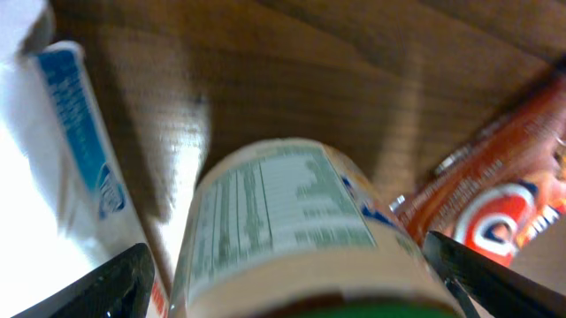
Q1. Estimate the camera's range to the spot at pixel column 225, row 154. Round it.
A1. 10cm

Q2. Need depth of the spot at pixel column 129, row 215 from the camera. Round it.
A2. 10cm

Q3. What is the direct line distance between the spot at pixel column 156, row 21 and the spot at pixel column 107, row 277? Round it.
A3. 7cm

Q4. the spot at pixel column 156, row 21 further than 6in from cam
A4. no

